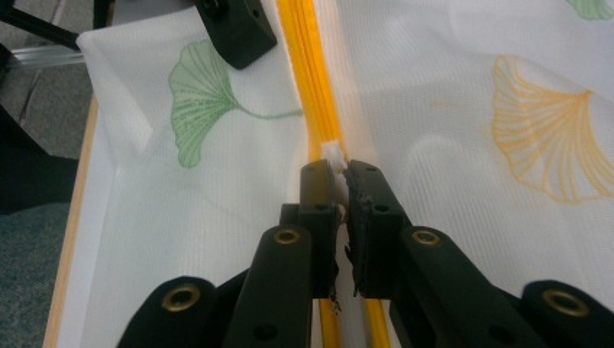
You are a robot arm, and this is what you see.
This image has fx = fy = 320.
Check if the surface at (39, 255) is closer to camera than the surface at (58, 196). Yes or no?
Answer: Yes.
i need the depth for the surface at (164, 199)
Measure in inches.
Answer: Roughly 5.0 inches.
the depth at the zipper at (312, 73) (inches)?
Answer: Roughly 5.6 inches.
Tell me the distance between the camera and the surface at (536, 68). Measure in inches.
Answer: Roughly 6.5 inches.
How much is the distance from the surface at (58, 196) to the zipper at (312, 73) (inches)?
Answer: Roughly 10.6 inches.
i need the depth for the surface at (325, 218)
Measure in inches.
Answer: Roughly 3.1 inches.
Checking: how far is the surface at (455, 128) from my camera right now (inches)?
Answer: Roughly 5.9 inches.
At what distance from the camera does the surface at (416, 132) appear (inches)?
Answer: Roughly 5.8 inches.
